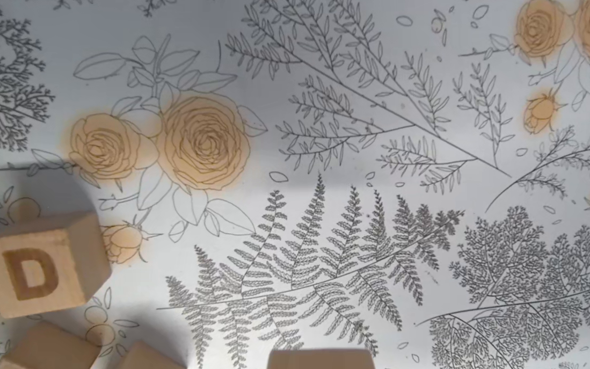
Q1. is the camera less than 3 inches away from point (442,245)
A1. no

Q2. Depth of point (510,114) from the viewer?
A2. 7.5 inches

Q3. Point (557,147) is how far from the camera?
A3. 7.8 inches

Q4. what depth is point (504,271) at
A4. 8.0 inches

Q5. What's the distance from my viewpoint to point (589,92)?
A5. 7.7 inches

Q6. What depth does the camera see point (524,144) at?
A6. 7.6 inches

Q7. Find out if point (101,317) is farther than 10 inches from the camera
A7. no

